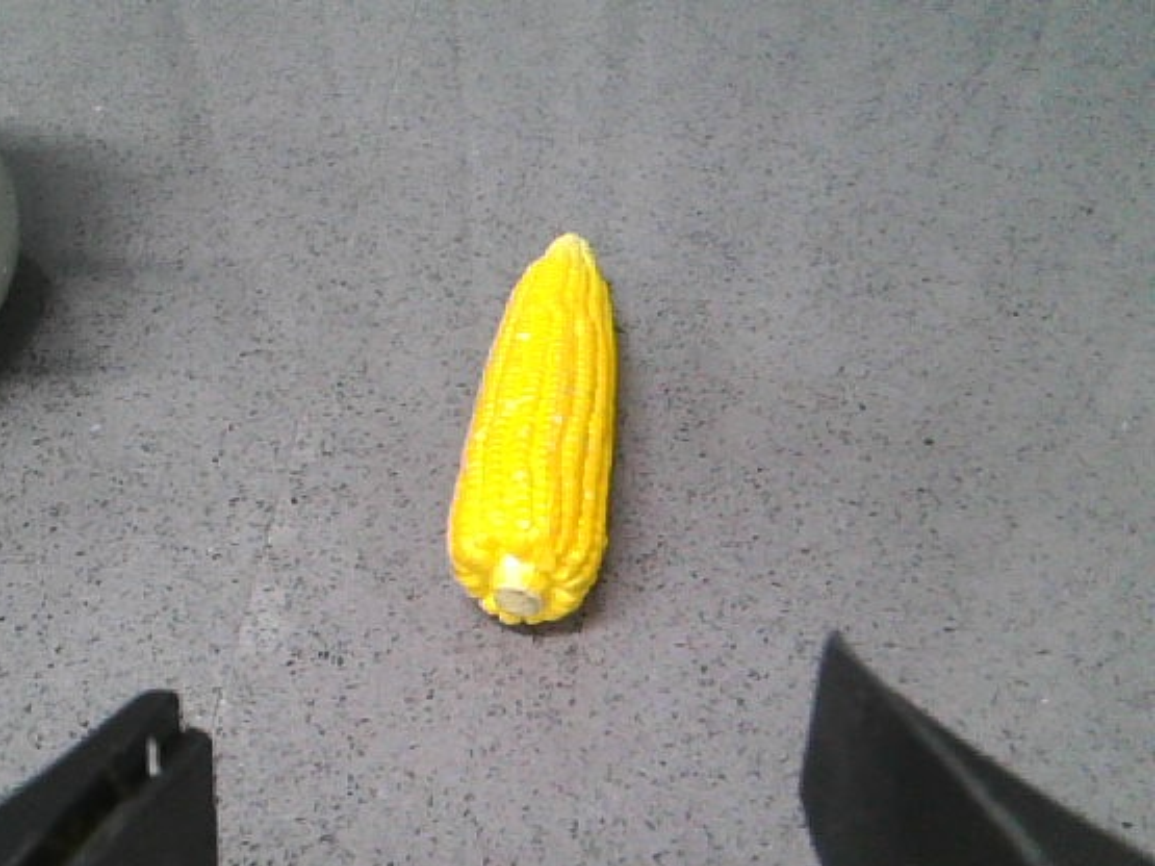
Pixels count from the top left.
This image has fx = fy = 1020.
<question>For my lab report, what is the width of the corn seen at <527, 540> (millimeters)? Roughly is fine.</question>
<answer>48 mm</answer>
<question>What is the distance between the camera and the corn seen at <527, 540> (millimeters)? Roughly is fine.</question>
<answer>305 mm</answer>
